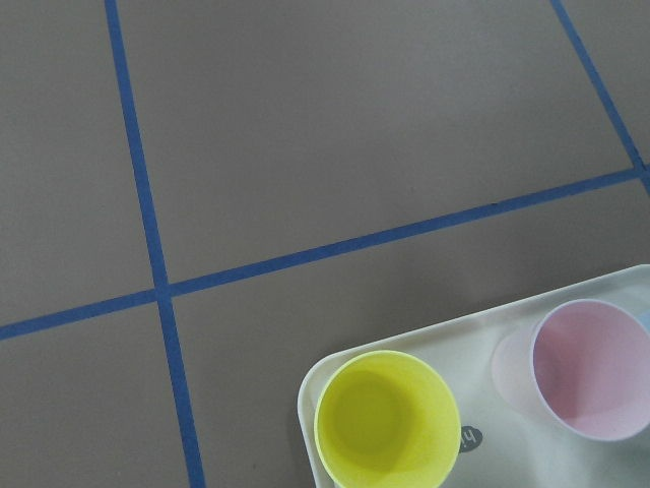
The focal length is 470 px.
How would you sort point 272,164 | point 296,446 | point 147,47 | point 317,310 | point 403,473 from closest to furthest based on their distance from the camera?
point 403,473 < point 296,446 < point 317,310 < point 272,164 < point 147,47

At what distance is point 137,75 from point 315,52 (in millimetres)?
152

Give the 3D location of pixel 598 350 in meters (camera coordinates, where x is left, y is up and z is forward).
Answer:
(-0.176, -0.067, 0.304)

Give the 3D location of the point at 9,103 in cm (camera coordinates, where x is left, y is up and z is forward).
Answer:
(25.7, 11.7, 38.2)

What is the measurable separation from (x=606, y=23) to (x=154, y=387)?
19.67 inches

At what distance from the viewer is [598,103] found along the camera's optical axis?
0.41m

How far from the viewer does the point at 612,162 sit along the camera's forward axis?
39.5 cm

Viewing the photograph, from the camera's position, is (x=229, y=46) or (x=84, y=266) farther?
(x=229, y=46)

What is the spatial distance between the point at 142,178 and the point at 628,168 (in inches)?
15.62

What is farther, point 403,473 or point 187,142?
point 187,142

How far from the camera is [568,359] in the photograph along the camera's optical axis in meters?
0.33

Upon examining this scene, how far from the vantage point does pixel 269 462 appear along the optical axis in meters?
0.31

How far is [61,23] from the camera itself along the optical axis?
40.7 cm

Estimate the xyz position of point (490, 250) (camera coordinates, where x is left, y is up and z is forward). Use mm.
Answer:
(-127, -3, 366)

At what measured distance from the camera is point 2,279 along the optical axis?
0.34 metres

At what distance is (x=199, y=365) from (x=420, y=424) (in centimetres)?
15.4

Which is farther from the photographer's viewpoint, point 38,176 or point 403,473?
point 38,176

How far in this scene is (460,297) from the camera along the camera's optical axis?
1.162ft

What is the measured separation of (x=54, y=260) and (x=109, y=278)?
0.141 ft

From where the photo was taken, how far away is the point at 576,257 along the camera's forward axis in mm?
368

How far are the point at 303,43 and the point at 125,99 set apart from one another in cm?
15.8

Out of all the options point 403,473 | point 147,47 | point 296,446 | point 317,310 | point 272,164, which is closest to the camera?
point 403,473

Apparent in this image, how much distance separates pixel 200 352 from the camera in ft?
1.09
